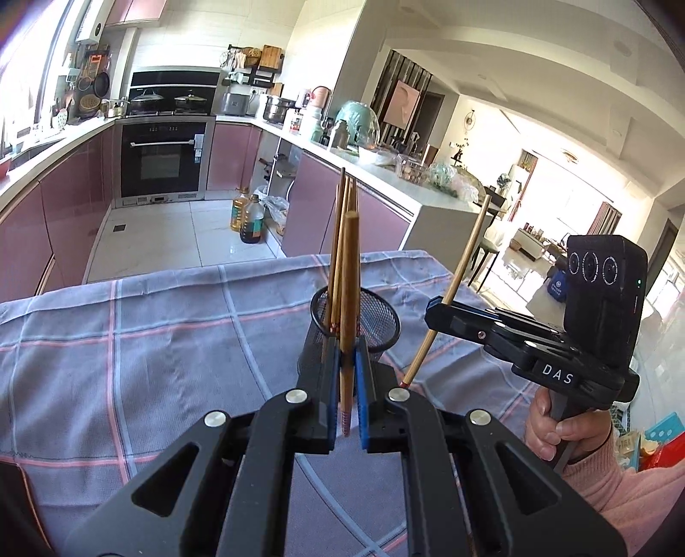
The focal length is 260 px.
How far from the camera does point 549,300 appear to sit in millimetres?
2922

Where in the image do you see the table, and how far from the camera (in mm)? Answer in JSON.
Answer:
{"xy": [150, 343], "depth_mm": 229}

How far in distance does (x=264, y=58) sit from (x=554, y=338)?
299.5 cm

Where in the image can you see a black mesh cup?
(379, 319)

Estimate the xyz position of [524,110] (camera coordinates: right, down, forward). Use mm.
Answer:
(2848, -2630, 2817)

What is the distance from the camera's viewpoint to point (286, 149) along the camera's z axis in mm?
1549

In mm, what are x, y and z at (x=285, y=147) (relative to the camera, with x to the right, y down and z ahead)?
(-389, -843, 1542)

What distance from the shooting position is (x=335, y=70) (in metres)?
1.433

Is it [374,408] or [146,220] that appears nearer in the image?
[374,408]

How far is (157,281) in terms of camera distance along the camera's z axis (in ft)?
0.954

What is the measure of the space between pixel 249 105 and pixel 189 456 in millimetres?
2665

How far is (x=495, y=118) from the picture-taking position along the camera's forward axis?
404.6 cm

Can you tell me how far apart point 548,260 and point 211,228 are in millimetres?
5084

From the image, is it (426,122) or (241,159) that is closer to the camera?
(241,159)

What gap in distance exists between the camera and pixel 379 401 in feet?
0.257

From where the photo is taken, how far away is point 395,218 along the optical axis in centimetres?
84.2

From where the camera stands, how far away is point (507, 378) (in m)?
0.353

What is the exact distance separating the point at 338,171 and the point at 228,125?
4.739 ft

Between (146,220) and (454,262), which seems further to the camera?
(146,220)
